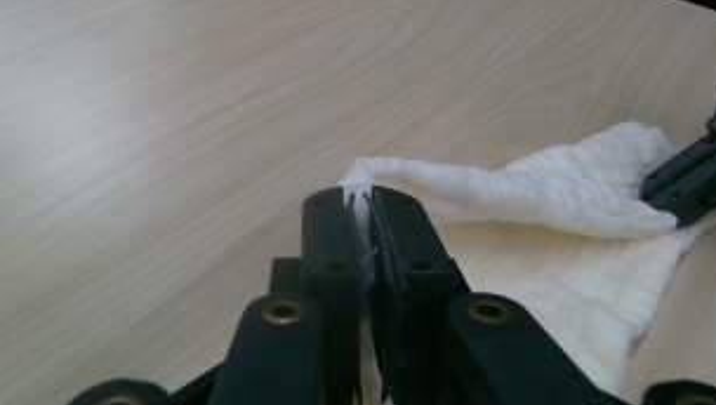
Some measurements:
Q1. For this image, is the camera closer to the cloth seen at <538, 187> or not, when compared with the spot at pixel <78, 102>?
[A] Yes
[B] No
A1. A

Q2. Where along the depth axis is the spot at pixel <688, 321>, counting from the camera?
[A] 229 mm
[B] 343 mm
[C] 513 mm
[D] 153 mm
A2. A

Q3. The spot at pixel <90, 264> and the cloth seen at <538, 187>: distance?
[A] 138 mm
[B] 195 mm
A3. B

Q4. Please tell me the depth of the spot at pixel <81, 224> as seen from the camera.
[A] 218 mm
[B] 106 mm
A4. A

